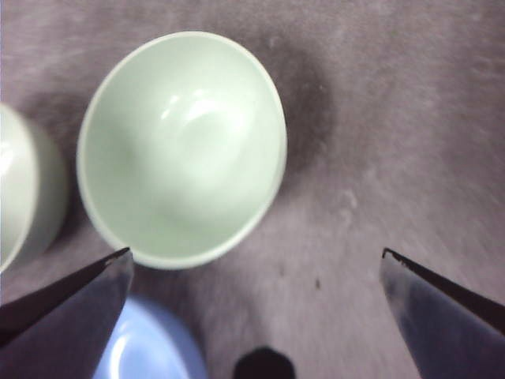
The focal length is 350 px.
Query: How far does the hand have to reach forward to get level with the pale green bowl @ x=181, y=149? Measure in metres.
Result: 0.141 metres in the pointing direction.
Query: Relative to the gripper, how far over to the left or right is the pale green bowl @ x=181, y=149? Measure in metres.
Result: For the pale green bowl @ x=181, y=149: 0.057 metres left.
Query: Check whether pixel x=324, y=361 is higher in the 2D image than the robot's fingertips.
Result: No.
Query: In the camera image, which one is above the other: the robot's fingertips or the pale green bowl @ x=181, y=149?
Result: The pale green bowl @ x=181, y=149 appears above the robot's fingertips in the camera image.
